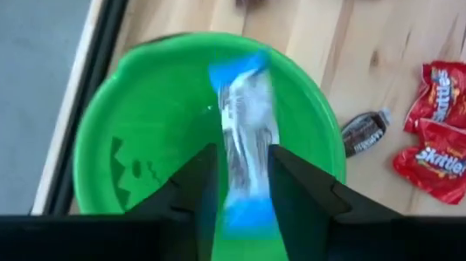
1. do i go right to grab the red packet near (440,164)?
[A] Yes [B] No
[A] Yes
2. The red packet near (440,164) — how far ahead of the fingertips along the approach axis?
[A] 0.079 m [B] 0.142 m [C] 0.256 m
[B] 0.142 m
